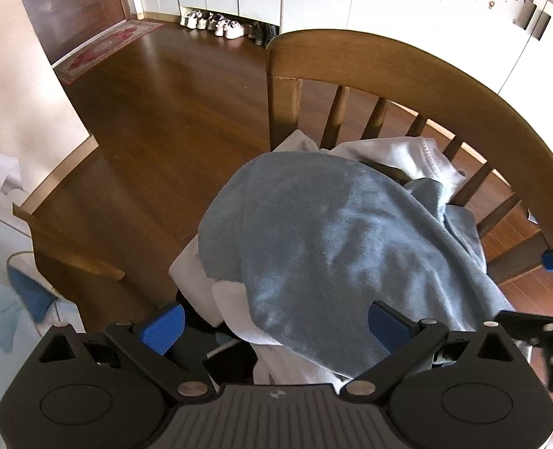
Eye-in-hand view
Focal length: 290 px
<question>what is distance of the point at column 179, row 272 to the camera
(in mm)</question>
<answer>387 mm</answer>
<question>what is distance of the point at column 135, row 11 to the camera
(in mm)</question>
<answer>1933 mm</answer>
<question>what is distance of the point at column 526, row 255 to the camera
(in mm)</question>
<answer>258 mm</answer>
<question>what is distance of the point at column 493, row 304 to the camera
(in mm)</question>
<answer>219 mm</answer>
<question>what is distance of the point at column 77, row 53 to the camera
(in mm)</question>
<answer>1730 mm</answer>
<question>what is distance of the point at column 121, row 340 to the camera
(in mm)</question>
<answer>77 mm</answer>
